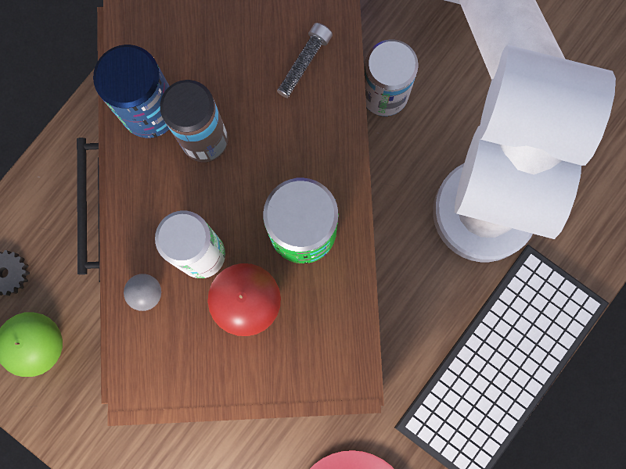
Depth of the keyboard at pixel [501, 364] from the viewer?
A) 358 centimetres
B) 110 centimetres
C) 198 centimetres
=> B
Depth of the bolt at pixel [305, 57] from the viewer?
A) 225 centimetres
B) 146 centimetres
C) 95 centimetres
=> C
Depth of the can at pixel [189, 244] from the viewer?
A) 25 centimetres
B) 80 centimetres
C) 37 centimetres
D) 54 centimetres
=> B
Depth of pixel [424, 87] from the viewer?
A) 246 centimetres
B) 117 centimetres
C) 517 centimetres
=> B
